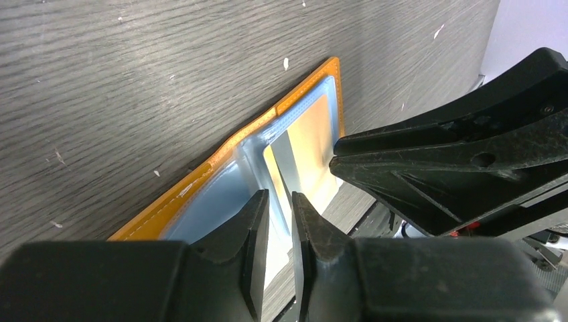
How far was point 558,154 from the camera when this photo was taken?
4.61 inches

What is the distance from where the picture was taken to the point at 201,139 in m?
0.12

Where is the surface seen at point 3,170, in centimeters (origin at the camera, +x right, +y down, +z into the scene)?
(-7.6, 0.2, 7.8)

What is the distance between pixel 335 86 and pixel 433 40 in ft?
0.62

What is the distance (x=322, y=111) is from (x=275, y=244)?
3.30 inches

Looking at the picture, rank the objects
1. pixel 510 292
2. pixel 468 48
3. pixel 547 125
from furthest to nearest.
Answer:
pixel 468 48 > pixel 547 125 > pixel 510 292

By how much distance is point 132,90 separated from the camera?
0.313 feet

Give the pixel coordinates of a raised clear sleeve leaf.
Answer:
[281,164]

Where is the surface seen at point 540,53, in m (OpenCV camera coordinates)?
(0.128, -0.054, 0.143)

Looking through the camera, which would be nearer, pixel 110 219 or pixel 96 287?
pixel 96 287

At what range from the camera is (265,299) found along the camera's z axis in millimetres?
209

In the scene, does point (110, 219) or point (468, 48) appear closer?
point (110, 219)

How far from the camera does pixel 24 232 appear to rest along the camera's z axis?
8.6 centimetres

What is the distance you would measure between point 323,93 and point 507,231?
4.95 inches

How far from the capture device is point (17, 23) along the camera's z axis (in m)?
0.07

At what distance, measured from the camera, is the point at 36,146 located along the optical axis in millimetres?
81

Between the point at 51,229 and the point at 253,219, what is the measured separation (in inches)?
2.53

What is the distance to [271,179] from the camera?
0.15 metres
